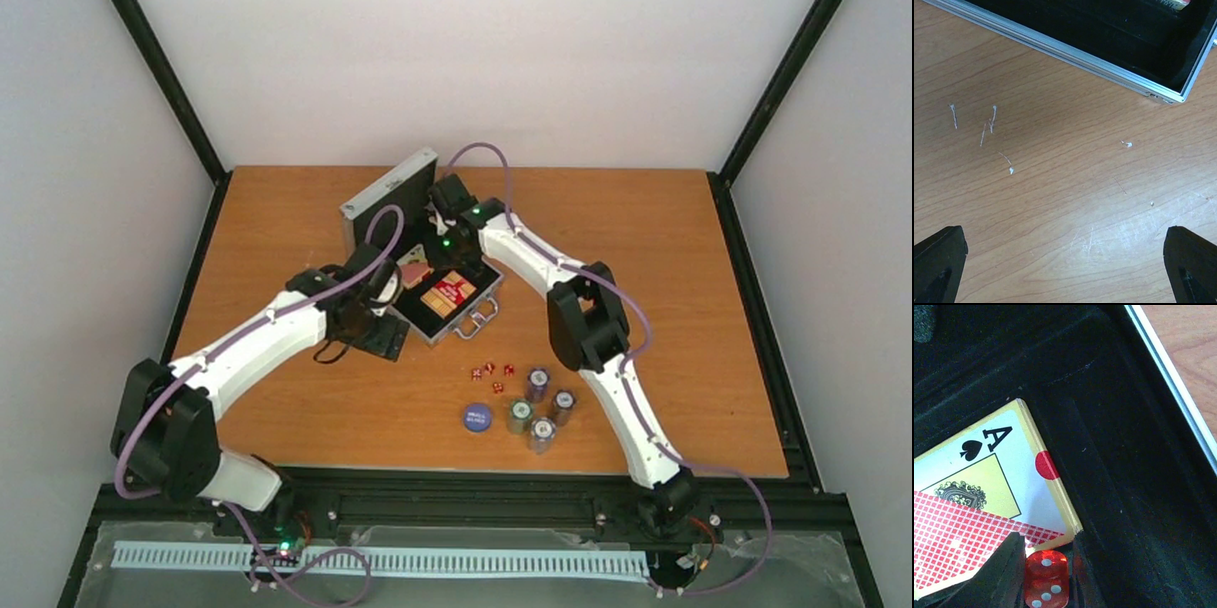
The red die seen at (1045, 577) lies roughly 1.3 centimetres from the fingertips.
